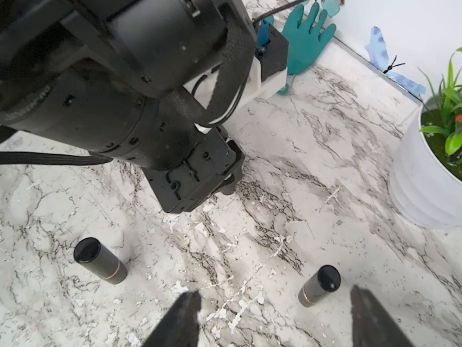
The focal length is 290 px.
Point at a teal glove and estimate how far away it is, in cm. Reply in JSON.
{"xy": [306, 40], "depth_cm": 51.2}
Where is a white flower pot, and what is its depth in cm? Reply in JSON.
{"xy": [433, 198], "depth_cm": 29.5}
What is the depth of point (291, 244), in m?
0.33
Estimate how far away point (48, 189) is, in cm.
32.8
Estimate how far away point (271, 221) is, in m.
0.34
